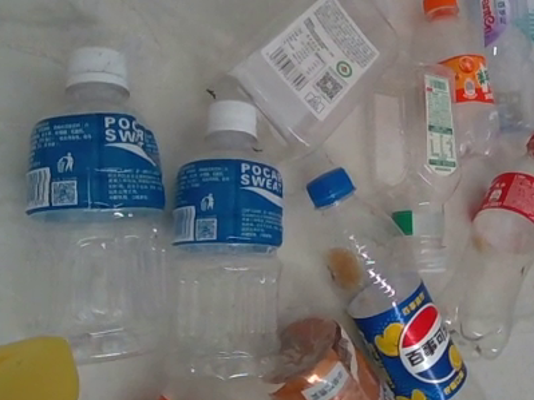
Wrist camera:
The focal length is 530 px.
**Question:** If the Pepsi bottle at [402, 331] had to be moved to sit on the centre marker, should it go left or right?
**Answer:** left

**Question:** Because of the Pepsi bottle at [402, 331], which side of the frame is the risky lane, right or left?
**Answer:** right

**Question:** In OpenGL-style texture coordinates with v = 0 at the bottom of the image, which has the smaller v, the brown-label bottle at [335, 399] or the Pepsi bottle at [402, 331]?
**Answer:** the brown-label bottle

